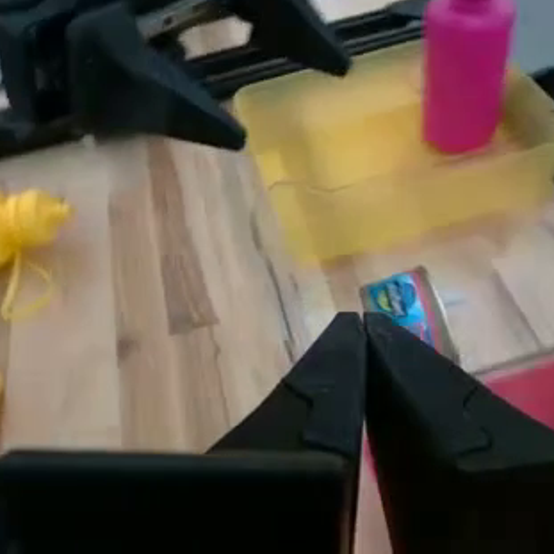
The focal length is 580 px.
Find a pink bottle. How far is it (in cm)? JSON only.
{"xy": [471, 11], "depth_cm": 45.4}
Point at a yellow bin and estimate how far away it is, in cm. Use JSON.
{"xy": [367, 189], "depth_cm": 44.3}
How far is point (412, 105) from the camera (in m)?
0.61
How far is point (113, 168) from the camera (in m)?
0.60
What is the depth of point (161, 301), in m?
0.48
